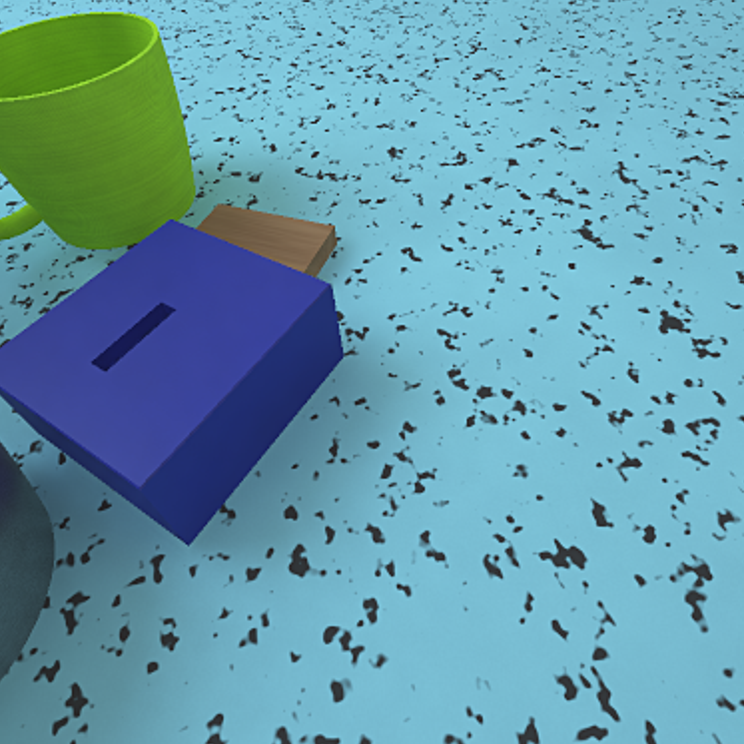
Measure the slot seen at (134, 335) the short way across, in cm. 0.7
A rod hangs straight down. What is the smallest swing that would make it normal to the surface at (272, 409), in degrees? 90
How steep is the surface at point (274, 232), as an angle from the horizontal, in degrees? 0
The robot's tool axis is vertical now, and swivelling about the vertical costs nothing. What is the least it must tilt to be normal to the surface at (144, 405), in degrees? 0
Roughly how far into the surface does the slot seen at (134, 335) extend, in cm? 0.6
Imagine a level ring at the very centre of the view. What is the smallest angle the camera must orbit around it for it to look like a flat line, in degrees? 53
